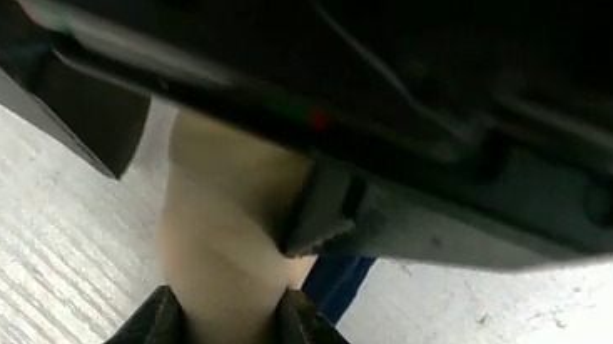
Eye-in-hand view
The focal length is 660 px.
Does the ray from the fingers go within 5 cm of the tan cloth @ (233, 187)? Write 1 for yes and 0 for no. 1
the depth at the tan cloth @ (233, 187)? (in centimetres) 12.9 cm
